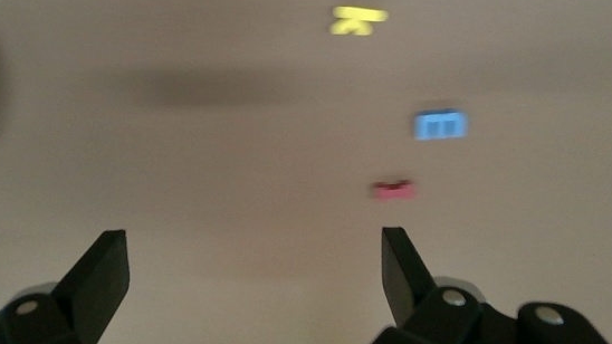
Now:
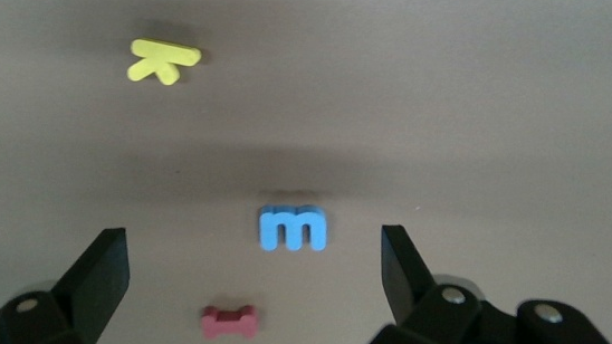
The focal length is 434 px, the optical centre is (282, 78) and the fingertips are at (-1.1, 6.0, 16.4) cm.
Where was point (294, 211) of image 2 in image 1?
[439, 113]
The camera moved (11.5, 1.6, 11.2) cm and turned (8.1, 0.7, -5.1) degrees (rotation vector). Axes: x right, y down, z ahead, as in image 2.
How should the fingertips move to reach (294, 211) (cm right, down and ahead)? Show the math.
In image 1: (439, 113)
Lens distortion: small
Corrected for the turn = (439, 113) rotated by (-8.1, -0.7, 5.1) degrees = (430, 190)
Parallax in x = 430 - 294 = 136 px
Pixels from centre = 430 - 282 = 148 px
Depth = (focal length * move right - pixels from centre * move ahead) / parallax = (434 * 11.5 - 148 * 11.2) / 136 = (4991 - 1657.6) / 136 = 3333.4 / 136 = 24.5 cm
Right of the camera = (x - centre x) * depth / focal length = (294 - 282) * 24.5 / 434 = 0.7 cm
Down from the camera = (y - centre y) * depth / focal length = (211 - 78) * 24.5 / 434 = 7.5 cm
From the fingertips = (right, down, depth) - fingertips = (0.7, 7.5, 24.5) - (-1.1, 6.0, 16.4) = (1.8, 1.5, 8.1) cm
Is that point where the fingertips would close? no
